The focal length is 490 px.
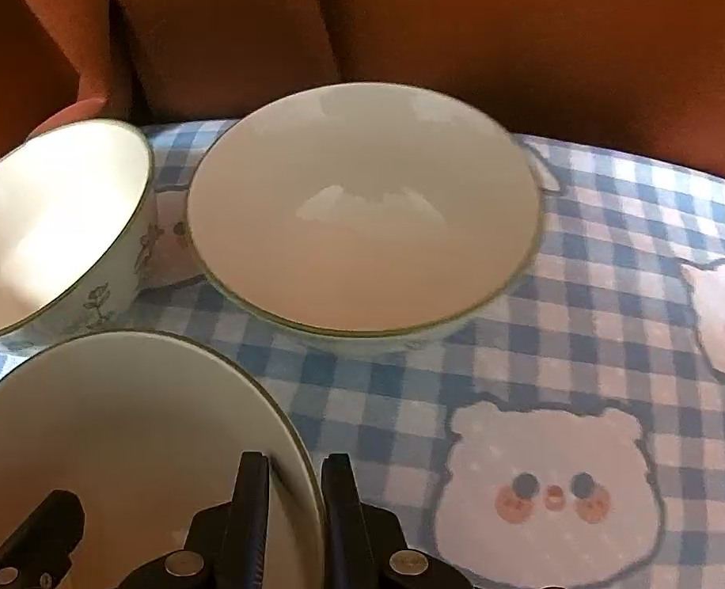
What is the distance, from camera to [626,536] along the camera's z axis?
0.160 meters

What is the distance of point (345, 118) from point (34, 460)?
17.9cm

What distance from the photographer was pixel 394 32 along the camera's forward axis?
0.800ft

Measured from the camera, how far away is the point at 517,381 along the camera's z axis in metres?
0.200

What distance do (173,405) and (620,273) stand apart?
0.220m

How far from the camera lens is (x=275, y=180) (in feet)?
0.650

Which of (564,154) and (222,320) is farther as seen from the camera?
(564,154)

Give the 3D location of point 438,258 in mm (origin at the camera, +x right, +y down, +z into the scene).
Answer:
(31, -15, 197)

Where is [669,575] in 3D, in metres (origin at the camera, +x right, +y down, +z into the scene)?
(0.134, 0.109, 0.148)

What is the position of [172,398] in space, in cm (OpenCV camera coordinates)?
(-5.1, 2.8, 12.2)

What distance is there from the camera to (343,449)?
185mm

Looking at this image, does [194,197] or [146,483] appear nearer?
[146,483]

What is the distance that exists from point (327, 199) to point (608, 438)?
0.523ft

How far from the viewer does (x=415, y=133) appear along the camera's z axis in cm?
20.1

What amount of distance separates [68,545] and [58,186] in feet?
0.591

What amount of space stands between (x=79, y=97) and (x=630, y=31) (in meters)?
0.315

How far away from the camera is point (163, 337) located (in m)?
0.118

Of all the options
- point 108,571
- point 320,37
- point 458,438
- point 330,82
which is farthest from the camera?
point 330,82

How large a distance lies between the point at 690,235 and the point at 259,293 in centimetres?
25.4

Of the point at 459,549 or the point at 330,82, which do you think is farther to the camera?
the point at 330,82

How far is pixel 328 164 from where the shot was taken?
0.678 ft

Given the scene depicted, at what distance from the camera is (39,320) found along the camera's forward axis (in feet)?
0.465

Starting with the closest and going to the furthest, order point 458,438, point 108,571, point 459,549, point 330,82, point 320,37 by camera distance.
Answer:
point 108,571 → point 459,549 → point 458,438 → point 320,37 → point 330,82
